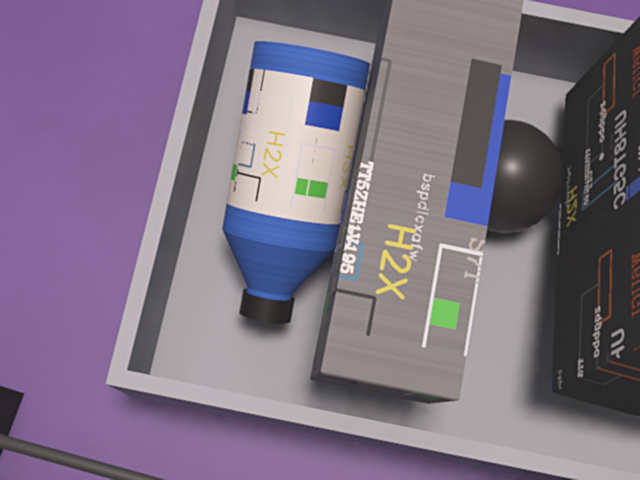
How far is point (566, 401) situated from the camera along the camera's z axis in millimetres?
544

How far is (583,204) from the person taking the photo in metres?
0.50

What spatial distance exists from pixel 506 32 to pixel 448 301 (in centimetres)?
14.2

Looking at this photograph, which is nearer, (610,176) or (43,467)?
(610,176)

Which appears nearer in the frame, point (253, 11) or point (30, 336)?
point (30, 336)

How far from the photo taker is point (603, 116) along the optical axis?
0.51 metres

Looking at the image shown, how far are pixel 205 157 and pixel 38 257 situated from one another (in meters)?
0.12

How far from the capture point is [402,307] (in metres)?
0.43

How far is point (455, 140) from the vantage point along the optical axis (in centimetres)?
45.3

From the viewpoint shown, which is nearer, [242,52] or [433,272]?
[433,272]

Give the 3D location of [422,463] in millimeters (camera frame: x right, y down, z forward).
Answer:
(60, 130, 535)

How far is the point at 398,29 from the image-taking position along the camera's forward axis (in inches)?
18.19

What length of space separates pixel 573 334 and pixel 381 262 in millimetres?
112

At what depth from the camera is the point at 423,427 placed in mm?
537

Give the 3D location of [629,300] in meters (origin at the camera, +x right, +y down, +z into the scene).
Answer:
(0.144, 0.028, 0.426)

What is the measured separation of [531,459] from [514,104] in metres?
0.23

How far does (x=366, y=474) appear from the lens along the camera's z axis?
532mm
